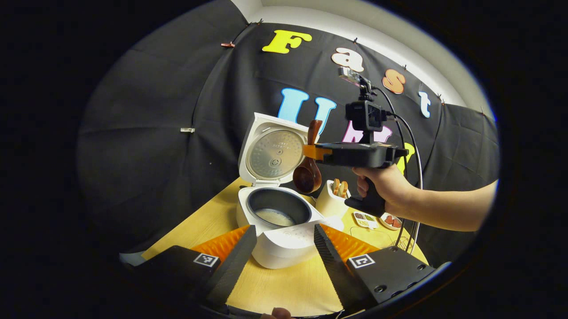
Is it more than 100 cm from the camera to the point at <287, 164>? No.
